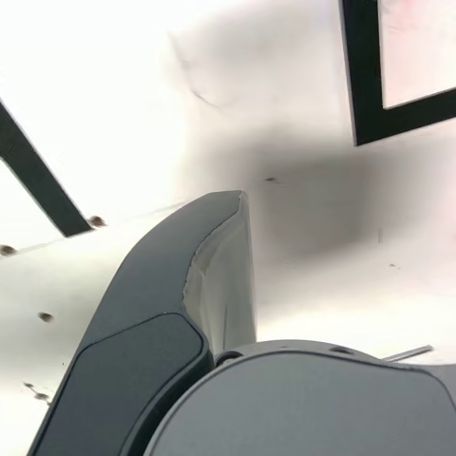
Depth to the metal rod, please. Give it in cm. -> 35.6
